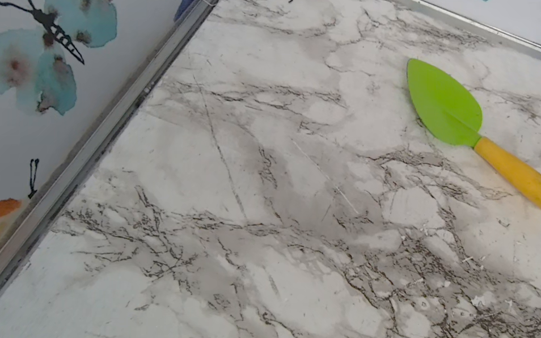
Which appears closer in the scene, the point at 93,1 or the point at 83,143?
the point at 93,1

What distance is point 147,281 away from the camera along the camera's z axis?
1.046 feet

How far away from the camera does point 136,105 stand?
1.335 feet

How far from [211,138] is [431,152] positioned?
211 millimetres

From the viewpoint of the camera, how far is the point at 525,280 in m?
0.293

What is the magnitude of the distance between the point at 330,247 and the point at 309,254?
0.061 feet

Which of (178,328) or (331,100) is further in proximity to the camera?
(331,100)

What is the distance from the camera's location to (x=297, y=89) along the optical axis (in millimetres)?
399

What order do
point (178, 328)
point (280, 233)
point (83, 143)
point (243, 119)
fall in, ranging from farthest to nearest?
point (83, 143), point (243, 119), point (280, 233), point (178, 328)

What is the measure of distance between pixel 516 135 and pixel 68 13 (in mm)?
434

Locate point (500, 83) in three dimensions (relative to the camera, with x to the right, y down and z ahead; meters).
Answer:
(0.265, -0.095, 0.396)

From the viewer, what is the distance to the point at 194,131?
380 millimetres

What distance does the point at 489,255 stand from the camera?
0.306 metres

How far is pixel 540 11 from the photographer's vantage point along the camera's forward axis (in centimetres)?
41.9

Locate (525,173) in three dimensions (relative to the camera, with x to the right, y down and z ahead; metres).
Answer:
(0.238, 0.003, 0.313)

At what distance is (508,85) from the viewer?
393 millimetres

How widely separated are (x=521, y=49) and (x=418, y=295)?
328 mm

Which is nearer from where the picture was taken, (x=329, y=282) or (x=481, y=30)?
(x=329, y=282)

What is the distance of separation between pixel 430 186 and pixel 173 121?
0.805ft

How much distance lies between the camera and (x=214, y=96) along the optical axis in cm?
39.8

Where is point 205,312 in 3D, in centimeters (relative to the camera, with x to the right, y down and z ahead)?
(-4.5, 10.2, 30.5)

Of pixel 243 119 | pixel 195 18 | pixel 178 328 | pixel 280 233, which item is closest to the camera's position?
pixel 178 328

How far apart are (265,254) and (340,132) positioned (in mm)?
133
